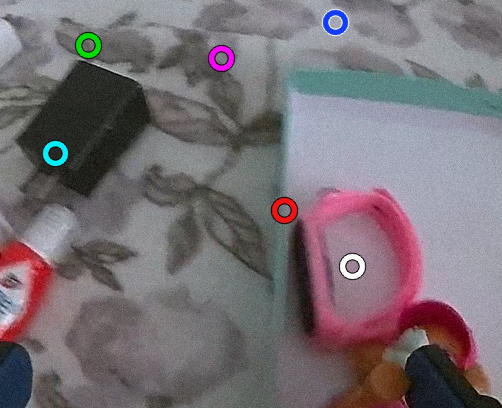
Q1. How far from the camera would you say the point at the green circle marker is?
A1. 23.4 cm

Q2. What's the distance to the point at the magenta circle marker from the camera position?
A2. 22.9 cm

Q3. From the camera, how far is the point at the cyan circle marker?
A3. 17.4 cm

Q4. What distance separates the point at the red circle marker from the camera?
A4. 15.7 cm

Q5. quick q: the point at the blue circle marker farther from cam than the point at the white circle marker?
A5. yes

